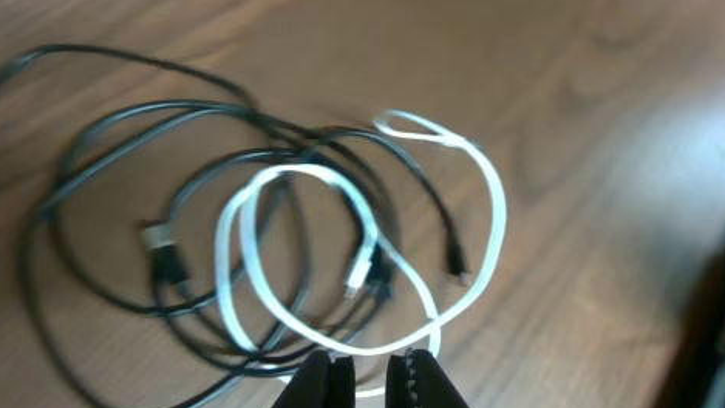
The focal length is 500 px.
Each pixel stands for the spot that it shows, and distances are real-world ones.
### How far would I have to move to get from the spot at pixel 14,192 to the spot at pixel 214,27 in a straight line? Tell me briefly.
Roughly 15.0 cm in a straight line.

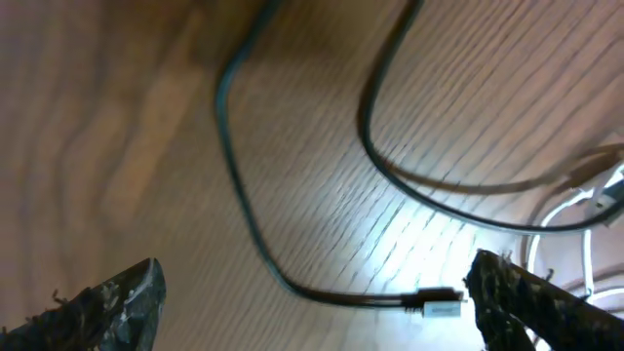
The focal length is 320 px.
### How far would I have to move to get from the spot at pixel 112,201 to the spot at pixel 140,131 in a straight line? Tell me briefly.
Roughly 4.4 cm in a straight line.

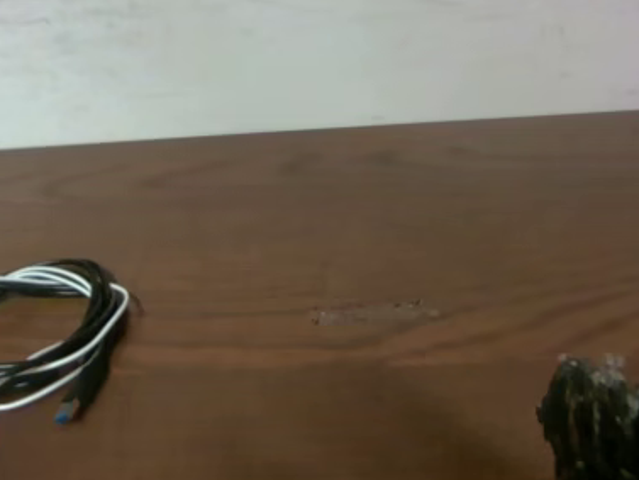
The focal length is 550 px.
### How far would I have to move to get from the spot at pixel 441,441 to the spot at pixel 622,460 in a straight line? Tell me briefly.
Roughly 21.6 cm in a straight line.

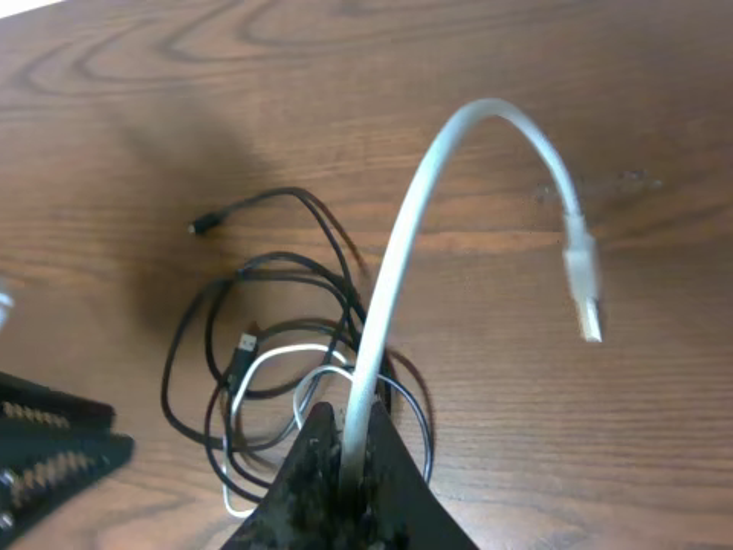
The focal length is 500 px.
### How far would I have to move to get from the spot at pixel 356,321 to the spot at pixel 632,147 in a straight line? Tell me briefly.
Roughly 23.3 cm in a straight line.

